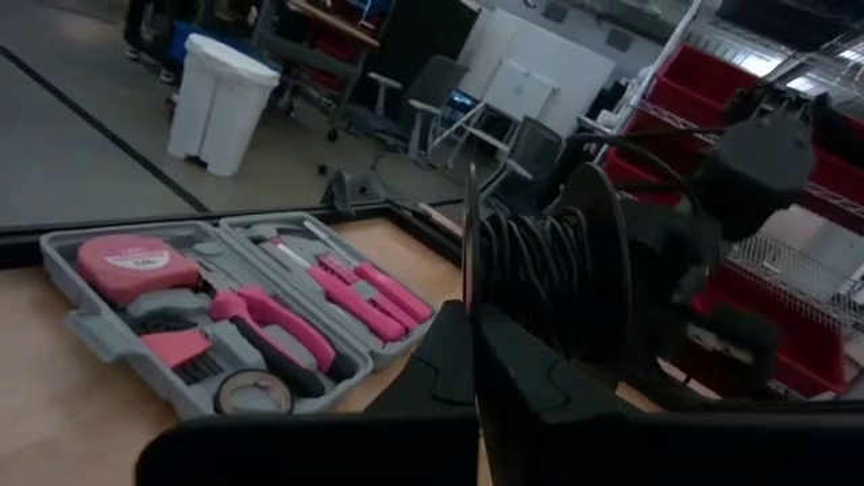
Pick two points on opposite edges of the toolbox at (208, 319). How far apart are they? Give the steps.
True size ≈ 27.8 cm
Edges: (73, 330), (427, 302)
Apparent size = √((427 - 73)² + (330 - 302)²) = 355 px
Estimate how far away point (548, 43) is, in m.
4.46
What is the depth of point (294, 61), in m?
3.39
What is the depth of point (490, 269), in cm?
13.7
